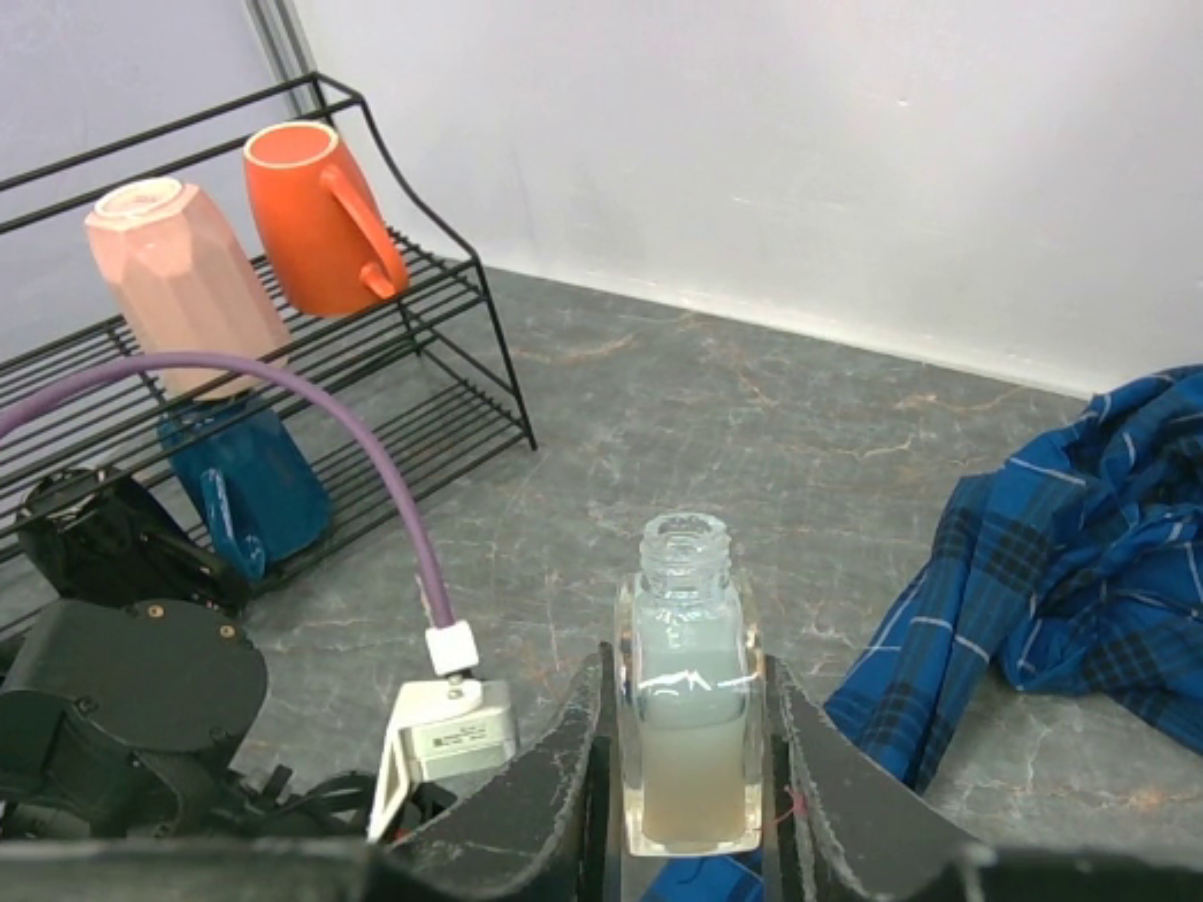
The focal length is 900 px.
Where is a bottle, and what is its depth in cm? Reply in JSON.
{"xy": [693, 679], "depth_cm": 12.9}
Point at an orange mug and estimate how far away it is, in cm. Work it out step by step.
Location: (325, 235)
Endpoints: (263, 243), (369, 194)
Span in the image = sqrt((369 - 263)**2 + (243 - 194)**2) = 117 px
Actual span ~ 7.8 cm
Depth = focal length * actual span / span in the image = 900 * 7.8 / 117 = 60.0 cm
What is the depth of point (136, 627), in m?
0.28
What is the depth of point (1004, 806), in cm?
48.7
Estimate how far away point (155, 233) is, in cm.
49.4
